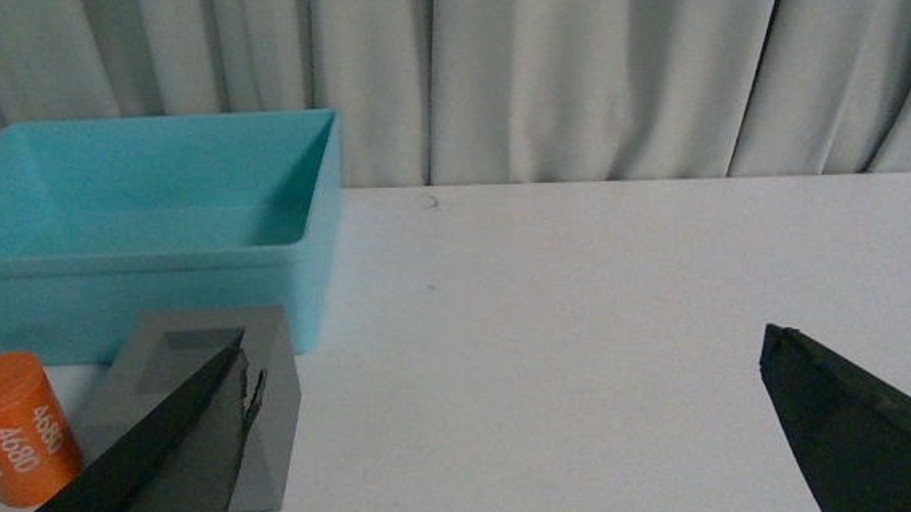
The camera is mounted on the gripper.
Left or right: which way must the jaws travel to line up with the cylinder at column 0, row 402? To reach the cylinder at column 0, row 402, the hand has to go left.
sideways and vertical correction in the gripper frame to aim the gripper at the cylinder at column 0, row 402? The sideways and vertical offset from the gripper's axis to the cylinder at column 0, row 402 is 23.4 centimeters left and 18.6 centimeters down.
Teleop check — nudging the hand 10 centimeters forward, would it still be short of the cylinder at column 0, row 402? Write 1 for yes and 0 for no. 1
